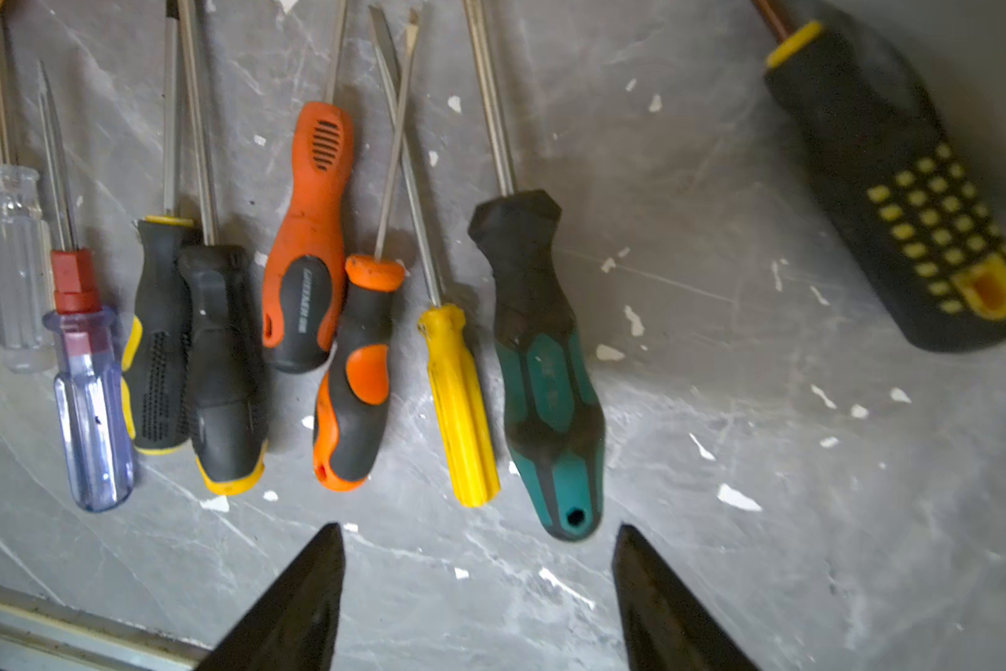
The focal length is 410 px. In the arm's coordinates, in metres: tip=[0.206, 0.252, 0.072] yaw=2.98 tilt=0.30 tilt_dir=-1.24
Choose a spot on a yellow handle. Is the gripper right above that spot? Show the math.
Yellow handle: pixel (460, 400)
Where the gripper would land: (488, 418)
Error right in the image ≈ -0.010 m
Error up in the image ≈ 0.007 m
Image right, in the arm's axes = (cos(yaw), sin(yaw)) = (cos(2.98), sin(2.98)) = (-0.987, 0.161)
Image up, in the arm's axes = (-sin(yaw), cos(yaw)) = (-0.161, -0.987)
Move = error right × image right + error up × image up = -0.010 × (-0.987, 0.161) + 0.007 × (-0.161, -0.987) = (0.009, -0.009) m
Target = tip + move = (0.206, 0.252) + (0.009, -0.009) = (0.215, 0.243) m
Distance to move = √(0.009² + (-0.009)²) = 0.013 m
Lined up (within 0.02 m)? 0.013 < 0.02, so yes
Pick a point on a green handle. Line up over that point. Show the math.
Green handle: pixel (548, 400)
Where the gripper would land: (488, 418)
Error right in the image ≈ 0.019 m
Error up in the image ≈ 0.017 m
Image right, in the arm's axes = (cos(yaw), sin(yaw)) = (cos(2.98), sin(2.98)) = (-0.987, 0.161)
Image up, in the arm's axes = (-sin(yaw), cos(yaw)) = (-0.161, -0.987)
Move = error right × image right + error up × image up = 0.019 × (-0.987, 0.161) + 0.017 × (-0.161, -0.987) = (-0.021, -0.014) m
Target = tip + move = (0.206, 0.252) + (-0.021, -0.014) = (0.185, 0.238) m
Distance to move = √((-0.021)² + (-0.014)²) = 0.025 m
Lined up to begin with (within 0.02 m)? 0.025 ≥ 0.02, so no
